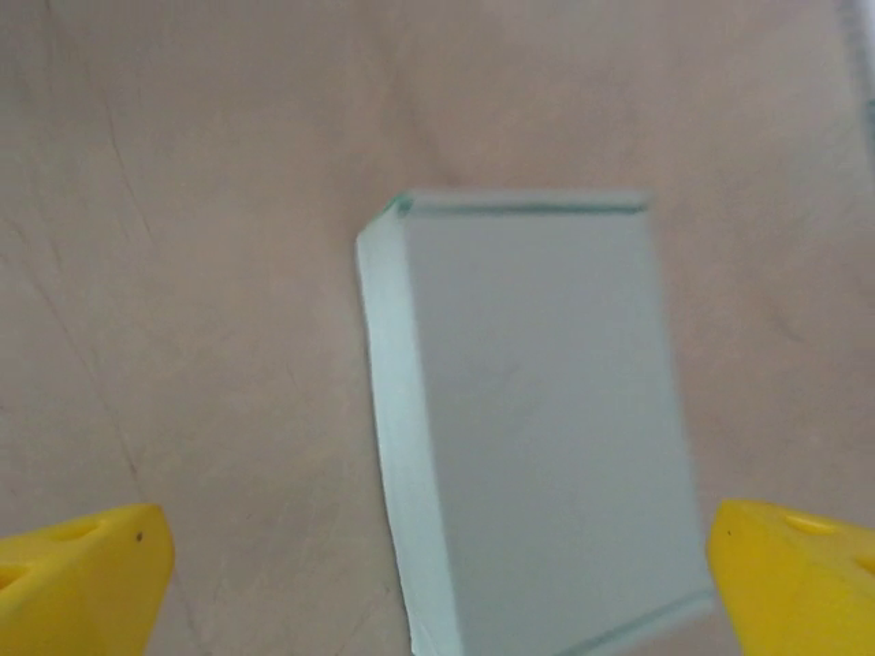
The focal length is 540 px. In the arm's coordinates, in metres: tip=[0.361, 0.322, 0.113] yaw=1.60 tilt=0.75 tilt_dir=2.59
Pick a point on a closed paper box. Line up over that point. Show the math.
Closed paper box: pixel (533, 412)
Spot straight below the gripper: (303, 475)
Error right in the image ≈ 0.062 m
Error up in the image ≈ 0.020 m
Image right, in the arm's axes = (cos(yaw), sin(yaw)) = (cos(1.60), sin(1.60)) = (-0.029, 1.000)
Image up, in the arm's axes = (-sin(yaw), cos(yaw)) = (-1.000, -0.029)
Move = error right × image right + error up × image up = 0.062 × (-0.029, 1.000) + 0.020 × (-1.000, -0.029) = (-0.022, 0.061) m
New position = tip + move = (0.361, 0.322) + (-0.022, 0.061) = (0.339, 0.383) m
Length of the move = √((-0.022)² + 0.061²) = 0.065 m
Already lined up (within 0.02 m)? 0.065 ≥ 0.02, so no
